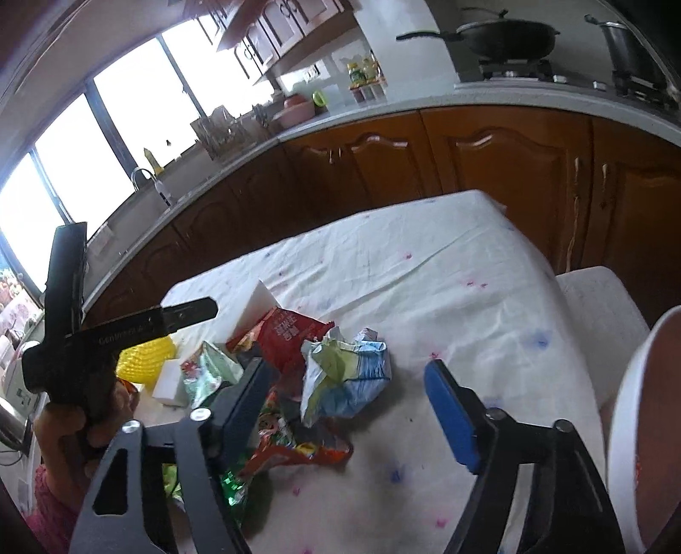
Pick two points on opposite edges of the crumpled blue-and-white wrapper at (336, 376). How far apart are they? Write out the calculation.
Physical size ≈ 5.4 cm
Endpoints: (303, 376), (391, 378)
Apparent size = √((391 - 303)² + (378 - 376)²) = 88 px
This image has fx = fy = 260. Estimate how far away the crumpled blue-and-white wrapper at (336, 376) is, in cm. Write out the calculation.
Distance = focal length · physical size / apparent size = 260 · 5.4 / 88 = 16.0 cm
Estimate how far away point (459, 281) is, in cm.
21.4
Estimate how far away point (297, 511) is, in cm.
13.1
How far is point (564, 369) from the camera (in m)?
0.124
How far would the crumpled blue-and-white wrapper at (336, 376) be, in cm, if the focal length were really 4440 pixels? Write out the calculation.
Distance = focal length · physical size / apparent size = 4440 · 5.4 / 88 = 272.5 cm
